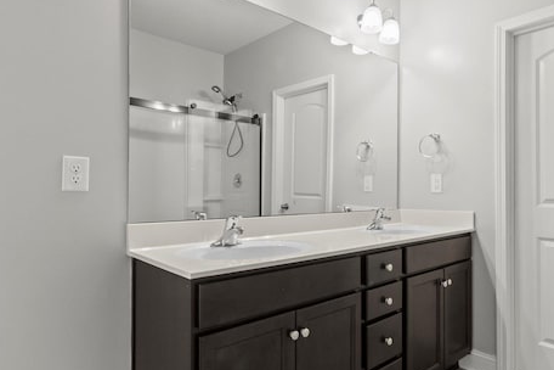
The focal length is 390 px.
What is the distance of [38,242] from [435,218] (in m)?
2.14

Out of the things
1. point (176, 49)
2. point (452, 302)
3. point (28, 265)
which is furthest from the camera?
point (452, 302)

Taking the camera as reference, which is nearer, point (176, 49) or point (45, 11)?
point (45, 11)

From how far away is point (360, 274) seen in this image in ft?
5.19

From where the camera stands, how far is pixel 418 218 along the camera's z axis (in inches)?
100

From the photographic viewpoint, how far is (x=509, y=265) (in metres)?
2.15

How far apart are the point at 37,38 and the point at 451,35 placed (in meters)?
2.22

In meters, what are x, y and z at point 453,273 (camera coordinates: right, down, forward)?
(0.99, 0.49, 2.12)

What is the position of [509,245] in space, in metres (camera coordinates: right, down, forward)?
(1.32, 0.34, 2.14)

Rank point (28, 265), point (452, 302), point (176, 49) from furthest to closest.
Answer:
point (452, 302) > point (176, 49) > point (28, 265)

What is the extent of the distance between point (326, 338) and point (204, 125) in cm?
103

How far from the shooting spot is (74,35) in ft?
4.66

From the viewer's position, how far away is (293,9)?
2105 millimetres

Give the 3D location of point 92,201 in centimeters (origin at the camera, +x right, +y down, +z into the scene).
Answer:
(-66, 6, 145)

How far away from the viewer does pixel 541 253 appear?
208 cm

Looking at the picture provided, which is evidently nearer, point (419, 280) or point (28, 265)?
point (28, 265)

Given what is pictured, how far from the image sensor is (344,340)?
4.93 feet

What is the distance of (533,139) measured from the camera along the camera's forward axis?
2.10m

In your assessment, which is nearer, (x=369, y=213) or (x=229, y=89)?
(x=229, y=89)

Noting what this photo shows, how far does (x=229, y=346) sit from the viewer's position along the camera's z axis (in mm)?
1184

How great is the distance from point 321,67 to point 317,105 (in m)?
0.22

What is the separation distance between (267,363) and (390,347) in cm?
70

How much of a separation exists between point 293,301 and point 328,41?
1556 mm
